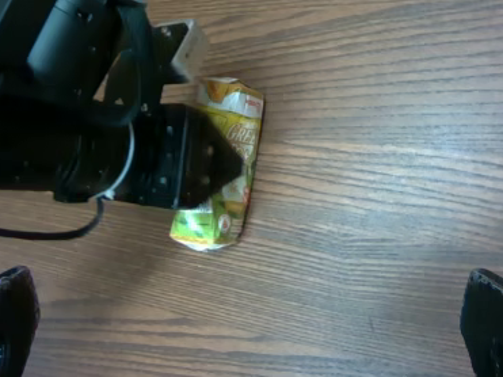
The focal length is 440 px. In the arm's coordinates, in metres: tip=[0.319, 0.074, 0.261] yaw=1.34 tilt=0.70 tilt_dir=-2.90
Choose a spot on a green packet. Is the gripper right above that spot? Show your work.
Green packet: at (206, 225)
Where the gripper would land: (371, 236)
Gap right in the picture ≈ -0.118 m
Gap up in the picture ≈ 0.007 m
Picture right, in the arm's axes = (cos(yaw), sin(yaw)) = (cos(1.34), sin(1.34)) = (0.229, 0.973)
Picture up, in the arm's axes = (-sin(yaw), cos(yaw)) = (-0.973, 0.229)
Move = gap right * picture right + gap up * picture up = -0.118 * (0.229, 0.973) + 0.007 * (-0.973, 0.229) = (-0.034, -0.113) m
Target = tip + move = (0.319, 0.074) + (-0.034, -0.113) = (0.285, -0.039) m
Distance to move = sqrt((-0.034)^2 + (-0.113)^2) = 0.118 m
Lined up (within 0.02 m)? 0.118 >= 0.02, so no
